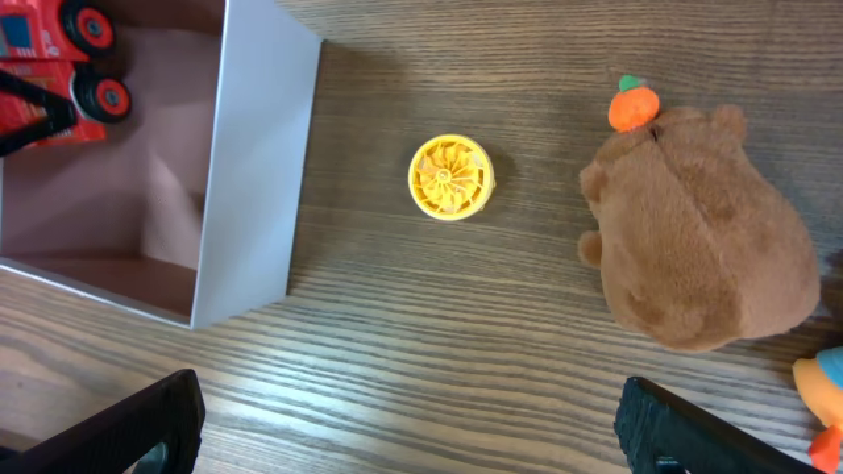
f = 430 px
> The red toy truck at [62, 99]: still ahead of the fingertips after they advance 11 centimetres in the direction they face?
yes
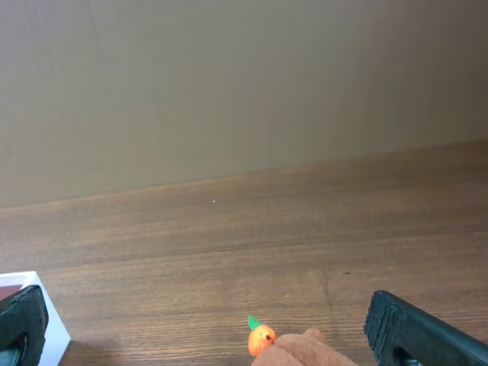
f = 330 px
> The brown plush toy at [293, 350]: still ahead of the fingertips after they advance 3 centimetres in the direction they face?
yes
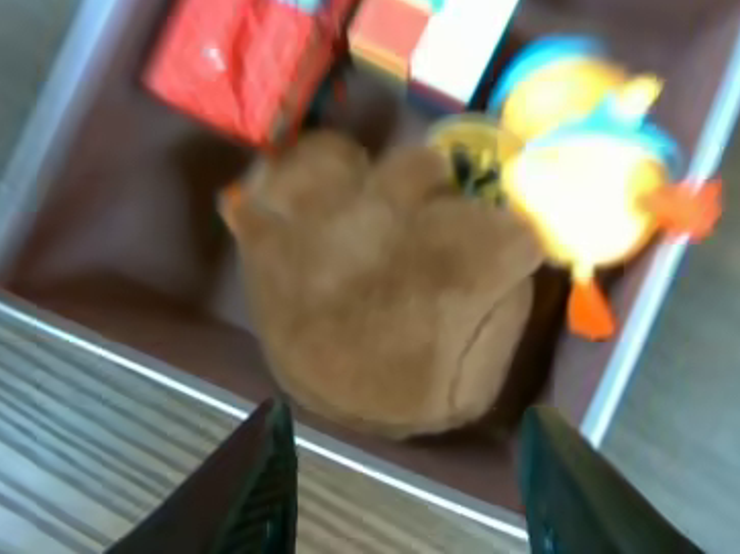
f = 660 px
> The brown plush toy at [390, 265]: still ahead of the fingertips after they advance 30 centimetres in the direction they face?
no
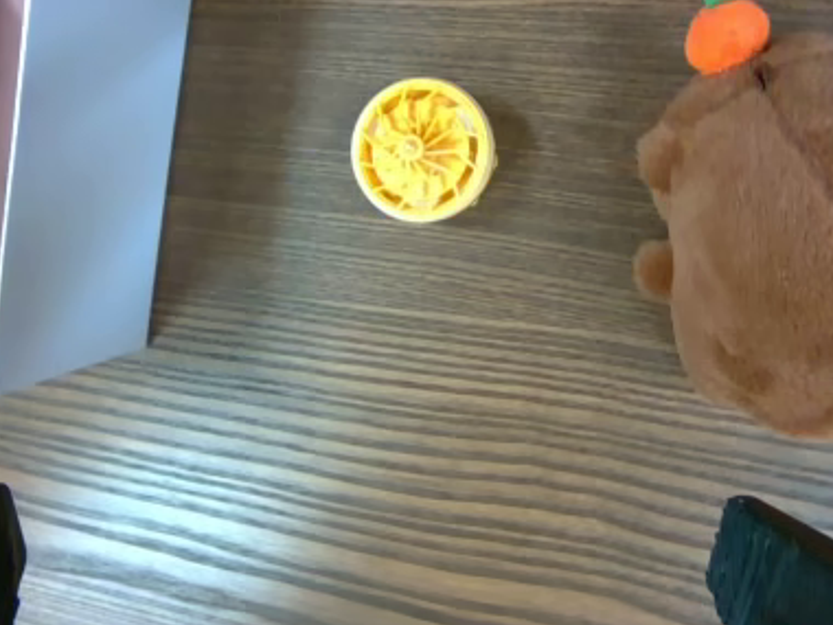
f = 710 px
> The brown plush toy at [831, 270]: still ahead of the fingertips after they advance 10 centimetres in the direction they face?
no
